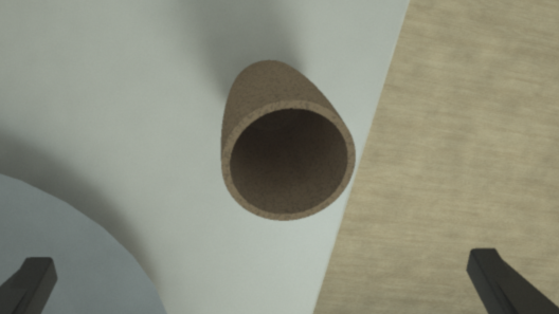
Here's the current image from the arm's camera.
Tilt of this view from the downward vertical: 28°
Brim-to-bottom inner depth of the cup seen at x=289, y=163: 0.060 m
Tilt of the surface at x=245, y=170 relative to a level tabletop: 87°
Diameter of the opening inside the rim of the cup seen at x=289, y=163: 0.040 m
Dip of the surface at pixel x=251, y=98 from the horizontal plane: 88°
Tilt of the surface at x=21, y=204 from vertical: 70°
